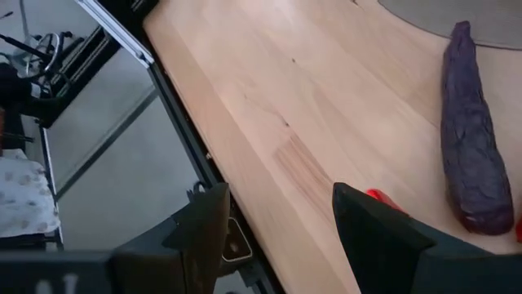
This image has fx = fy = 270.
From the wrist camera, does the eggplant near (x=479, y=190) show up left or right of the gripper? Right
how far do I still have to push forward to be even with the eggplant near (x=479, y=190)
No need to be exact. Around 2 in
